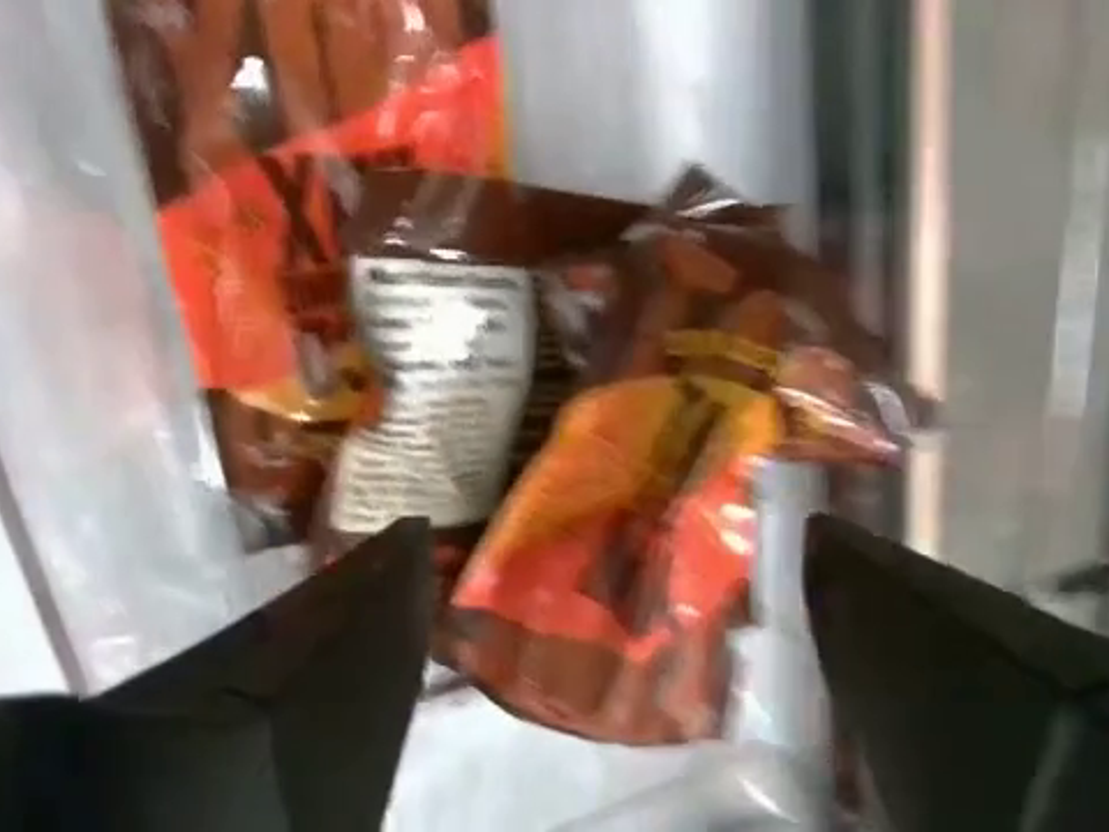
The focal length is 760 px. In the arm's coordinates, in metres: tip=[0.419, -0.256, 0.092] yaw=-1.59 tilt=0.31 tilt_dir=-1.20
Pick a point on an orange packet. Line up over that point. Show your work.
Orange packet: pixel (608, 521)
Spot straight below the gripper: (552, 465)
Error right in the picture ≈ 0.012 m
Error up in the picture ≈ -0.013 m
Picture right, in the arm's axes = (cos(yaw), sin(yaw)) = (cos(-1.59), sin(-1.59)) = (-0.019, -1.000)
Picture up, in the arm's axes = (-sin(yaw), cos(yaw)) = (1.000, -0.019)
Move = error right · picture right + error up · picture up = 0.012 · (-0.019, -1.000) + (-0.013) · (1.000, -0.019) = (-0.013, -0.012) m
Goal = tip + move = (0.419, -0.256) + (-0.013, -0.012) = (0.406, -0.268) m
Length of the move = √((-0.013)² + (-0.012)²) = 0.018 m
Lined up before moving (within 0.02 m)? 0.018 < 0.02, so yes
